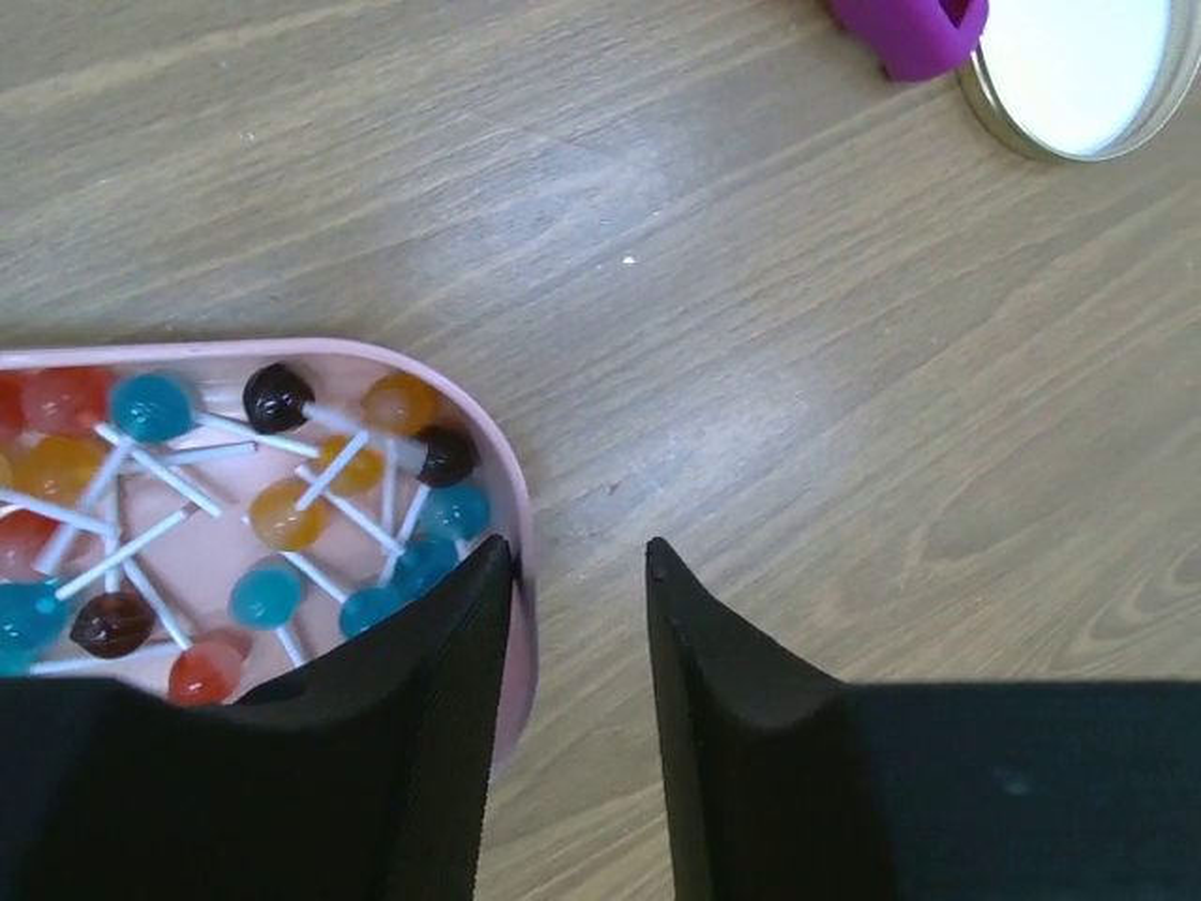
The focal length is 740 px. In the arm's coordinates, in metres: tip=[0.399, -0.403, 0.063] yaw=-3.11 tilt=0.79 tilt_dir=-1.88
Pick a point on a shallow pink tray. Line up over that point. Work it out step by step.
Shallow pink tray: at (194, 564)
Spot straight below the gripper: (529, 510)
Gap right in the image ≈ -0.076 m
Gap up in the image ≈ -0.006 m
Image right, in the arm's axes = (cos(yaw), sin(yaw)) = (cos(-3.11), sin(-3.11)) = (-1.000, -0.032)
Image up, in the arm's axes = (-sin(yaw), cos(yaw)) = (0.032, -1.000)
Move = gap right × image right + gap up × image up = -0.076 × (-1.000, -0.032) + (-0.006) × (0.032, -1.000) = (0.076, 0.008) m
Goal = tip + move = (0.399, -0.403) + (0.076, 0.008) = (0.475, -0.395) m
Length of the move = √(0.076² + 0.008²) = 0.076 m
Lined up to begin with (within 0.02 m)? 0.076 ≥ 0.02, so no
